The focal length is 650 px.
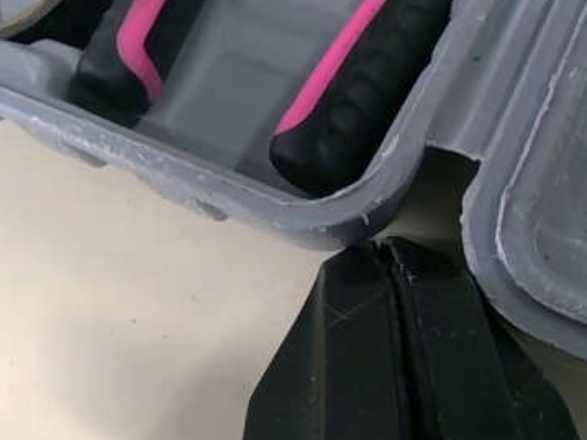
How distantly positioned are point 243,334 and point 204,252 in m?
0.01

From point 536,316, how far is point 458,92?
3.3 cm

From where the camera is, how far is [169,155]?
0.311ft

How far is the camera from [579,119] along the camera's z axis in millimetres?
83

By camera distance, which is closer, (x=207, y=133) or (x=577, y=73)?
(x=577, y=73)

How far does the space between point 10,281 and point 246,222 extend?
0.05 meters

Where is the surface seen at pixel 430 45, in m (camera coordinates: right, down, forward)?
(0.021, -0.026, 0.094)

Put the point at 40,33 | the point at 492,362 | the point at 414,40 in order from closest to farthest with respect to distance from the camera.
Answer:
the point at 492,362 < the point at 414,40 < the point at 40,33

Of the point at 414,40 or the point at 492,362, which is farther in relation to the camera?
the point at 414,40

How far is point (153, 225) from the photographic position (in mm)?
110

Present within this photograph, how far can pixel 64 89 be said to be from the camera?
11.0cm

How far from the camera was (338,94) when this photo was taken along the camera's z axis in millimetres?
91

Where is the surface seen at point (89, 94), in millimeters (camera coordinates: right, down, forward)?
(-34, -21, 109)

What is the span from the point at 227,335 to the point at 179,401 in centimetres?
1.2

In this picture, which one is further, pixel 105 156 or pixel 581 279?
pixel 105 156

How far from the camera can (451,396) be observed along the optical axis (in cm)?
6.4

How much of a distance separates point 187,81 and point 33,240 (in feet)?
0.13

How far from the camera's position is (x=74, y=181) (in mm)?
115

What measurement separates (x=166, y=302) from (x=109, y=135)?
0.092 ft

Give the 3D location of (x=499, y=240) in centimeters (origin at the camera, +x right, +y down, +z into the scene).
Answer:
(2.5, 0.2, 7.5)

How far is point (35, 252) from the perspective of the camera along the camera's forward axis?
0.371 feet

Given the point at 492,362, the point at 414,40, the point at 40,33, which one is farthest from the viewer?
the point at 40,33

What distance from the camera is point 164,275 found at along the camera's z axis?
106mm
